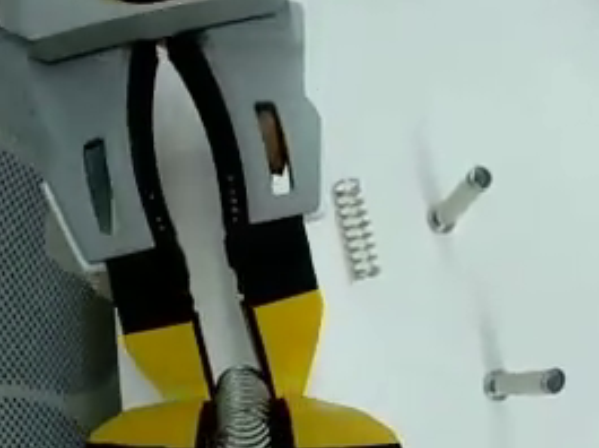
Operator: what depth is the surface at column 107, row 168 at
(A) 3 in
(B) 2 in
(C) 5 in
Robot: (C) 5 in
Operator: Give me the direct distance from the surface at column 297, row 419 to the surface at column 57, row 57.
(A) 4 in
(B) 8 in
Robot: (A) 4 in
Operator: how far away is the surface at column 57, row 57 from the camera in this shot
(A) 18 in
(B) 9 in
(C) 4 in
(D) 36 in
Robot: (C) 4 in
Operator: Which object lies further away from the lens, the surface at column 297, row 419 or the surface at column 310, row 161?
(A) the surface at column 297, row 419
(B) the surface at column 310, row 161
Robot: (B) the surface at column 310, row 161
Operator: What's the camera's distance to the surface at column 5, row 326?
(A) 16 in
(B) 8 in
Robot: (B) 8 in
